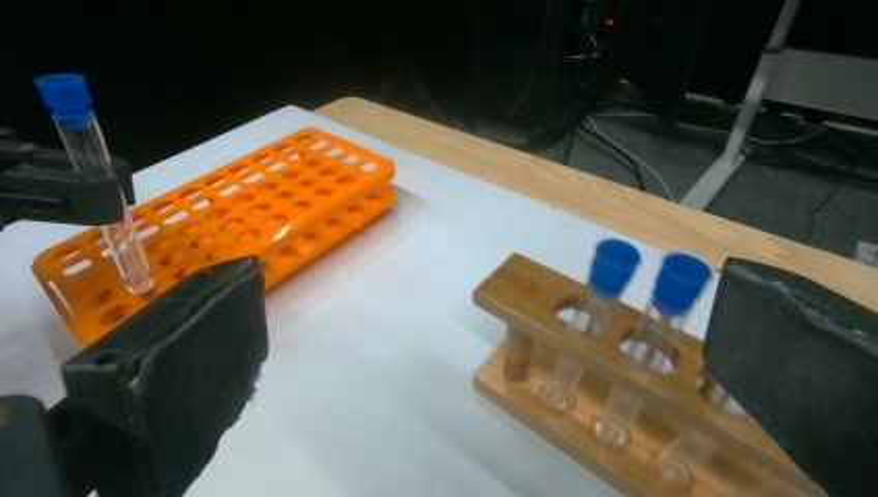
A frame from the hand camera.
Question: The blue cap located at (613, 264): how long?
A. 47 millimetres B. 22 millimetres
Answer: B

